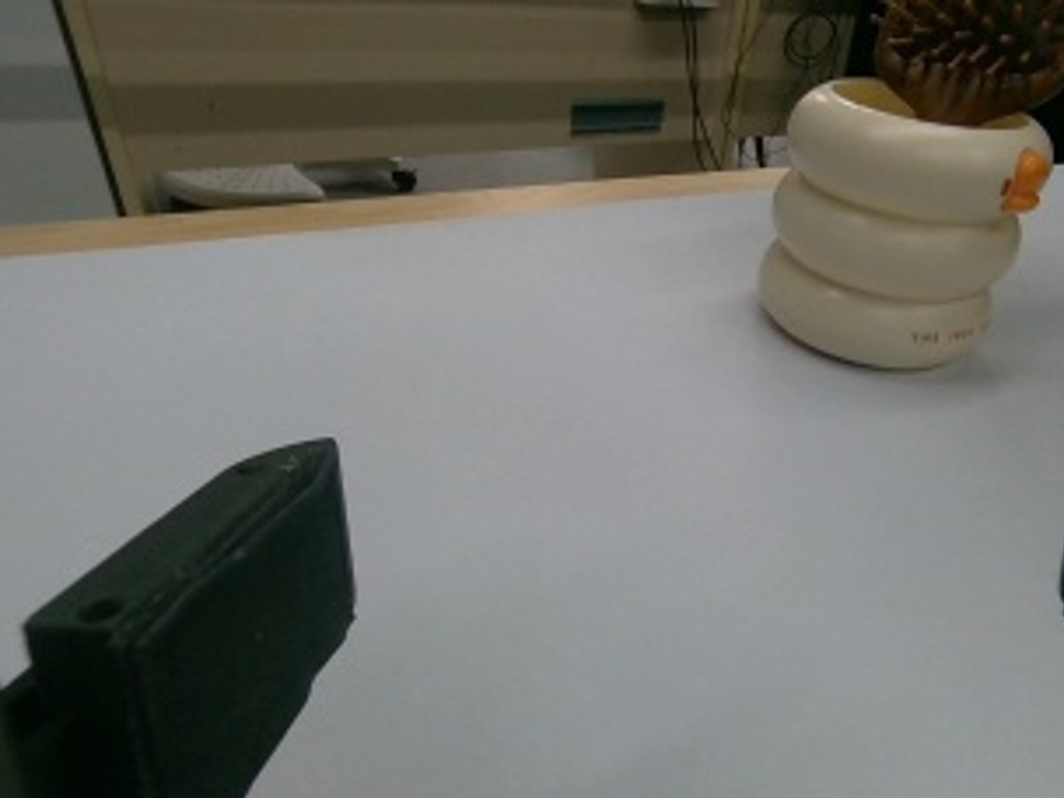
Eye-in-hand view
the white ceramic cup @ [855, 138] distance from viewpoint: 27.8 cm
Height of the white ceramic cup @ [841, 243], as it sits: 6.1 cm
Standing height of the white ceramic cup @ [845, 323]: 2.8 cm
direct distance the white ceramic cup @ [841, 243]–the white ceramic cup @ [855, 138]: 3.9 cm
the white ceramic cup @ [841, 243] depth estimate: 29.5 cm
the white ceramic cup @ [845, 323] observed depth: 30.9 cm
